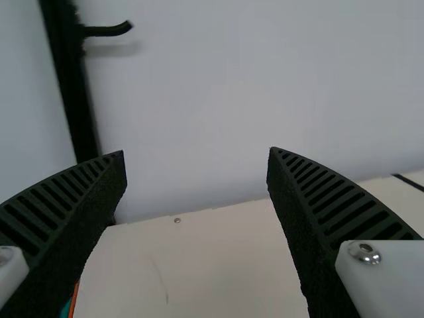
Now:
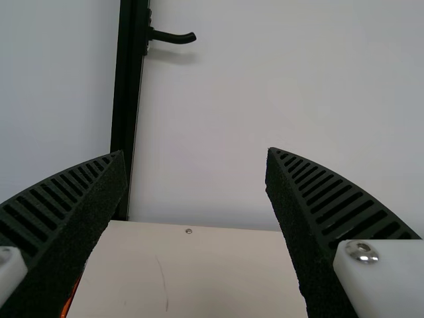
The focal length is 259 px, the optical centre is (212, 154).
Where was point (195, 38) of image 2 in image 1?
[131, 26]
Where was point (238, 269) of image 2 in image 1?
[231, 246]
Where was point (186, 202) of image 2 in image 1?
[169, 193]
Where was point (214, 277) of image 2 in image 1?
[209, 259]
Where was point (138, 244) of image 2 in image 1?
[129, 247]
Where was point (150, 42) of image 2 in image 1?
[85, 40]
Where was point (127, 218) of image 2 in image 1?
[115, 222]
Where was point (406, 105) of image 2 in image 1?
[362, 45]
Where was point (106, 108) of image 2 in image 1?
[60, 120]
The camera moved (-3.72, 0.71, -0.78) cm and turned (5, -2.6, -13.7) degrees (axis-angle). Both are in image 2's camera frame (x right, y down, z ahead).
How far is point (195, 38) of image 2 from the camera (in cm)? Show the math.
Same point in image 1: (131, 26)
Lens distortion: small
Corrected for the turn = (131, 26) rotated by (-5, 2.6, 13.7) degrees = (175, 41)
Parallax in x = 175 − 195 = -20 px
Pixels from centre = 175 − 212 = -37 px
Depth = (focal length × move right − pixels from centre × move ahead) / parallax = (259 × (-3.72) − (-37) × (-0.78)) / (-20) = (-963.48 − 28.86) / (-20) = -992.34 / (-20) = 49.6 cm
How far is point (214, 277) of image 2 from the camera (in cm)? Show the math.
Same point in image 1: (209, 259)
Lens distortion: small
Corrected for the turn = (209, 259) rotated by (-5, 2.6, 13.7) degrees = (192, 283)
Parallax in x = 192 − 214 = -22 px
Pixels from centre = 192 − 212 = -20 px
Depth = (focal length × move right − pixels from centre × move ahead) / parallax = (259 × (-3.72) − (-20) × (-0.78)) / (-22) = (-963.48 − 15.6) / (-22) = -979.08 / (-22) = 44.5 cm
